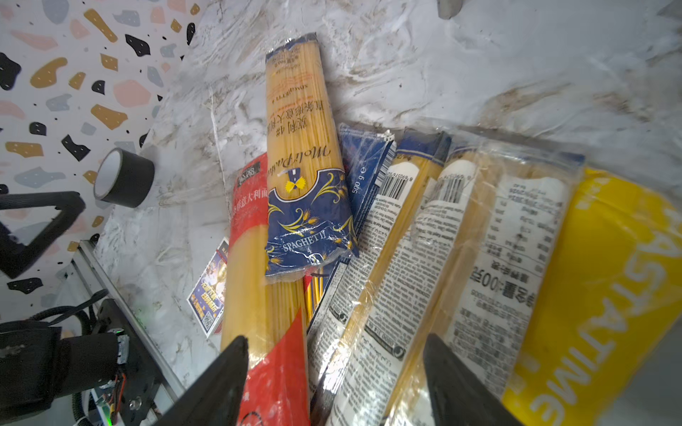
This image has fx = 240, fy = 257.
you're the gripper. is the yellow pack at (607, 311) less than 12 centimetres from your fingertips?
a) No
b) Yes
a
